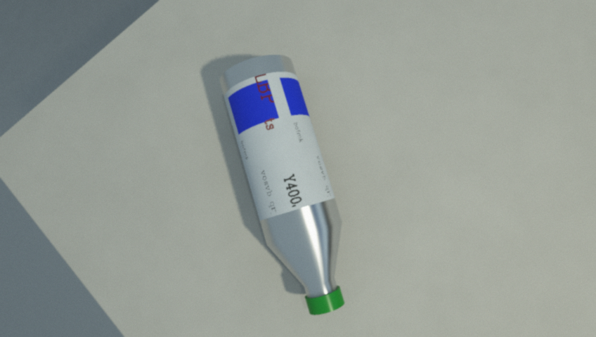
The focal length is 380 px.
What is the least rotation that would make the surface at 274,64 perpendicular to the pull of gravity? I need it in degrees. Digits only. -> 32
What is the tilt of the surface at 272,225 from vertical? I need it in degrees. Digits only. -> 50
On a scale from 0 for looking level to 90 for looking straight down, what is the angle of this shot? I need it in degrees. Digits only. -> 84
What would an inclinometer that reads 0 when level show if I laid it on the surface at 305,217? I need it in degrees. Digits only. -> 10
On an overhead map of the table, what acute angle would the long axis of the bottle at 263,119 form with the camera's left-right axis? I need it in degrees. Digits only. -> 73
